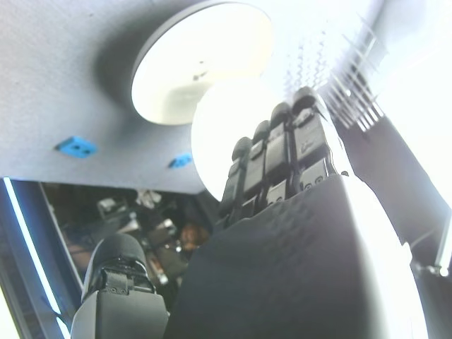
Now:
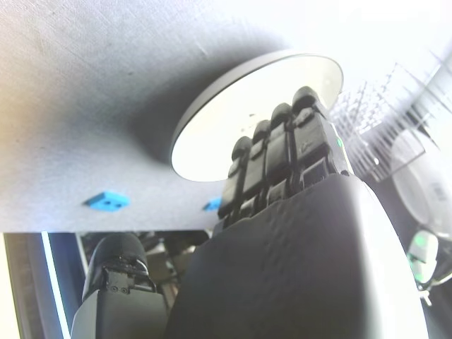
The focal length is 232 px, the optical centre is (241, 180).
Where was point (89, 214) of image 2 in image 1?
[60, 160]
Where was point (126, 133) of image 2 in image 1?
[90, 73]
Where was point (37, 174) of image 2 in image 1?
[12, 112]
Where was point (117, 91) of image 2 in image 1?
[80, 31]
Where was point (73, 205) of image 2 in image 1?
[45, 149]
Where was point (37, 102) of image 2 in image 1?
[13, 37]
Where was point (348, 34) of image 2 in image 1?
out of view
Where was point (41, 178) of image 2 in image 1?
[15, 116]
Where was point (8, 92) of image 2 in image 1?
out of view
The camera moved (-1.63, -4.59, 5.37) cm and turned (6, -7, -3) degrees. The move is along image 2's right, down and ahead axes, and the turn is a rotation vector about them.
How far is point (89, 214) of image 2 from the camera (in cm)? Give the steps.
Same point in image 1: (60, 160)
Lens distortion: small
With the camera's turn undone = (60, 160) rotated by (-6, 7, 3) degrees = (103, 177)
Parallax in y = 177 - 214 = -37 px
Pixels from centre = 177 - 180 = -3 px
Depth = (focal length * move down - pixels from centre * move ahead) / parallax = (232 * (-4.59) - (-3) * 5.37) / (-37) = (-1064.88 - (-16.11)) / (-37) = -1048.77 / (-37) = 28.3 cm
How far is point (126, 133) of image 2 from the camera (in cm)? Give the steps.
Same point in image 1: (90, 73)
Lens distortion: small
With the camera's turn undone = (90, 73) rotated by (-6, 7, 3) degrees = (137, 101)
Parallax in y = 101 - 133 = -32 px
Pixels from centre = 101 - 180 = -79 px
Depth = (focal length * move down - pixels from centre * move ahead) / parallax = (232 * (-4.59) - (-79) * 5.37) / (-32) = (-1064.88 - (-424.23)) / (-32) = -640.65 / (-32) = 20.0 cm
